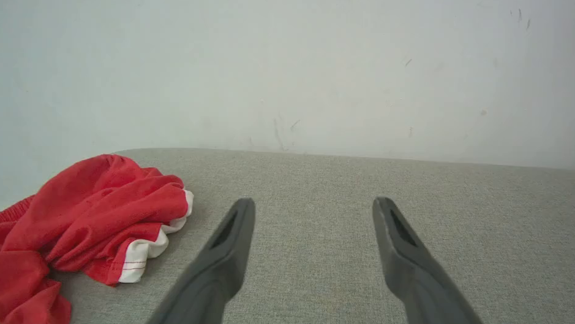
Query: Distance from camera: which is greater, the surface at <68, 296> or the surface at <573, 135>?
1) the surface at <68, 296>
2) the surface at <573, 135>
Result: 2
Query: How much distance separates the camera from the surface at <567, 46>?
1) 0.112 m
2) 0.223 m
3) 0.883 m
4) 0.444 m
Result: 4
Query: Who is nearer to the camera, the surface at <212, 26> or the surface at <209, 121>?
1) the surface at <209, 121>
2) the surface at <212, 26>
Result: 2
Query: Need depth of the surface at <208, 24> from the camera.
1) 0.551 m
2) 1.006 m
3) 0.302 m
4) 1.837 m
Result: 1
